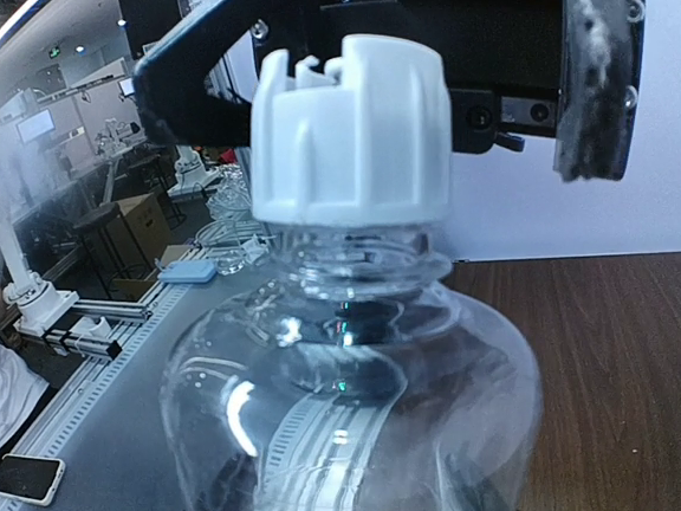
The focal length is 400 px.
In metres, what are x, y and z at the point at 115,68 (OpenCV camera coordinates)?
(-2.254, -1.876, 3.283)

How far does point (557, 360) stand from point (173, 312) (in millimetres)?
660

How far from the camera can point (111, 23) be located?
300.3 cm

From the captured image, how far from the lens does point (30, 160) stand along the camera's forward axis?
2.44 meters

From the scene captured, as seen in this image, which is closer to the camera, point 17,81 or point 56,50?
point 17,81

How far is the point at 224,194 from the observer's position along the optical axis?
3.475ft

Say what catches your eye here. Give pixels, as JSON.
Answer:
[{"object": "tall white cap", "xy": [349, 130]}, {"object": "bottle", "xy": [349, 413]}]

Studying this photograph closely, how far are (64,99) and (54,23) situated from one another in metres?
1.32

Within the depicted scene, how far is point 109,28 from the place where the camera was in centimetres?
303.8

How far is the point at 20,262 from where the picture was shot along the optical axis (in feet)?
2.29

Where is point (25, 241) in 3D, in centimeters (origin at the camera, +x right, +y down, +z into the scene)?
(-247.7, -11.1, 248.3)

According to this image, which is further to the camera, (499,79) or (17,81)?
(17,81)

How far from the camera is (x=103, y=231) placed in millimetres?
2151

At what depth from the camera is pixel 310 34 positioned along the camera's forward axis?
9.9 cm

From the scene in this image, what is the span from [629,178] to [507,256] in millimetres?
259

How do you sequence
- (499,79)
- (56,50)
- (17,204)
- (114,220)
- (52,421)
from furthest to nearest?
(56,50) > (17,204) > (114,220) > (52,421) > (499,79)

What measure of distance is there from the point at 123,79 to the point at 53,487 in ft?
12.66

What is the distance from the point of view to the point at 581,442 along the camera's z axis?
0.33 m
